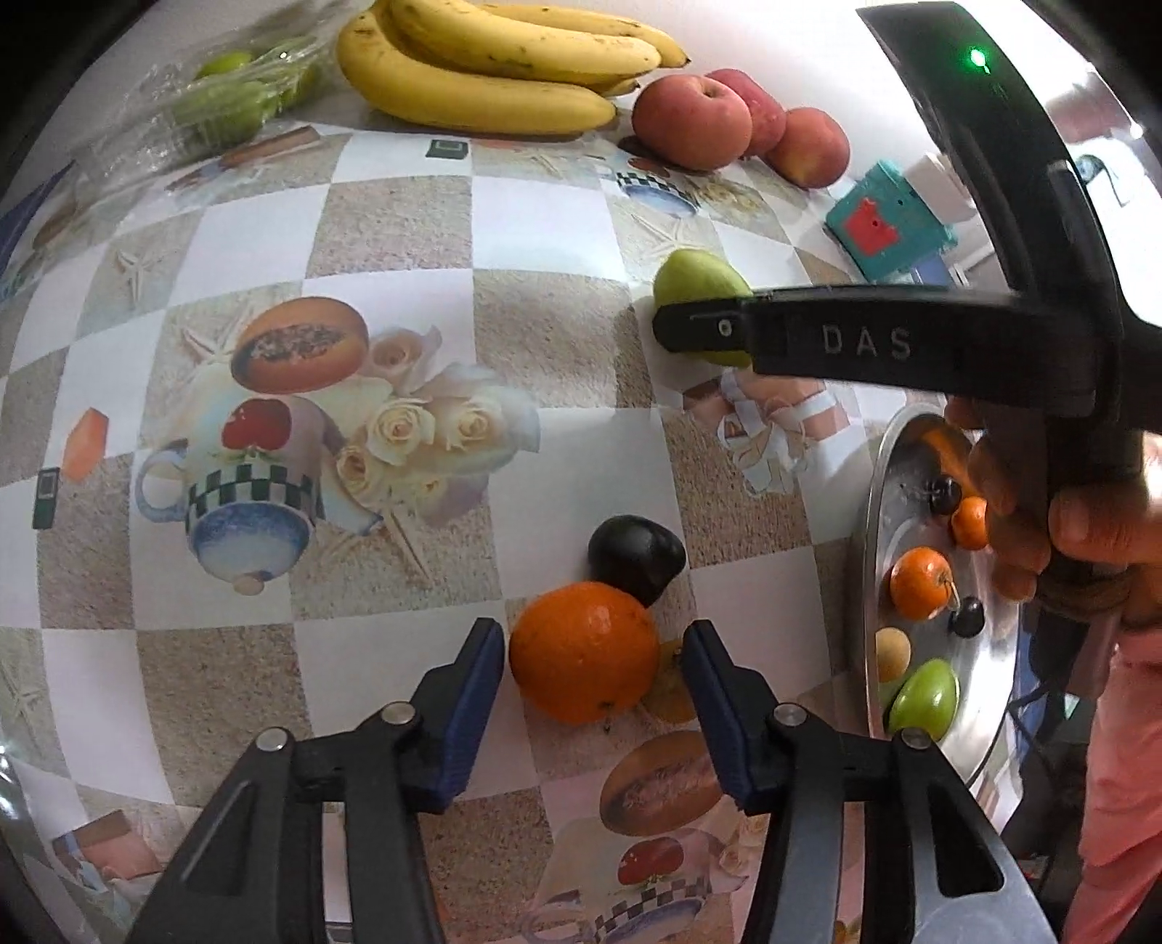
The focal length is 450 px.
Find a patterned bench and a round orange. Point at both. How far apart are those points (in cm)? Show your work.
Patterned bench: at (509, 233), depth ≈ 16.0 cm
Round orange: at (585, 650), depth ≈ 10.2 cm
Gap across the image ≈ 15.4 cm
Depth gap = 16.0 - 10.2 = 5.8 cm
Straight-line distance = sqrt(gap across the image^2 + depth gap^2) = sqrt(15.4^2 + 5.8^2) = 16.5 cm
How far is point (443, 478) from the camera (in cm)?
13.4
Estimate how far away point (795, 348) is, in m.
0.087
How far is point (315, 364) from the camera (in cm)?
12.5
